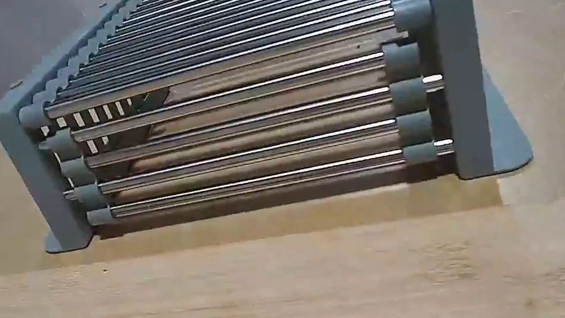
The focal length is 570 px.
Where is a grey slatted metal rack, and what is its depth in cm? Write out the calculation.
Location: (305, 112)
Endpoints: (24, 181), (476, 30)
Size in pixels = √((476 − 24)² + (181 − 30)²) = 477 px
Physical size ≈ 22.6 cm
Depth = focal length × physical size ÷ size in pixels = 570 × 22.6 ÷ 477 = 27.0 cm
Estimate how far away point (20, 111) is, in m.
0.283
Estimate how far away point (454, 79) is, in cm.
22.9
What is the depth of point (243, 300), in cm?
21.3
